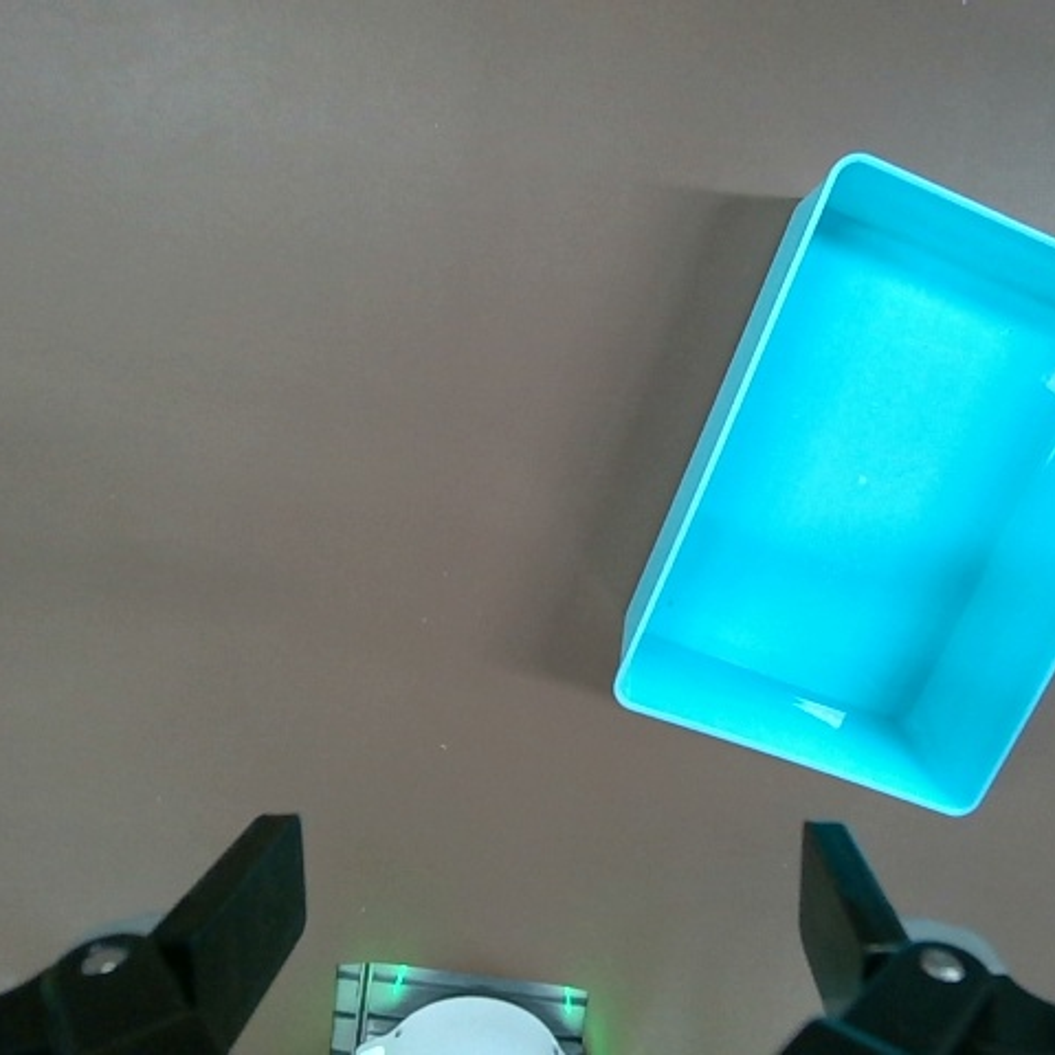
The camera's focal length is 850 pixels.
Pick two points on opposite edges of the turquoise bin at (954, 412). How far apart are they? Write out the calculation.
Physical span ~ 31.5 cm
Edges: (797, 761), (1037, 231)
Span in the image = sqrt((1037 - 797)**2 + (761 - 231)**2) = 582 px
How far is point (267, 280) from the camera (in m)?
0.515
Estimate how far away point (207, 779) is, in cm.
60.6
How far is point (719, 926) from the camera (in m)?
0.656
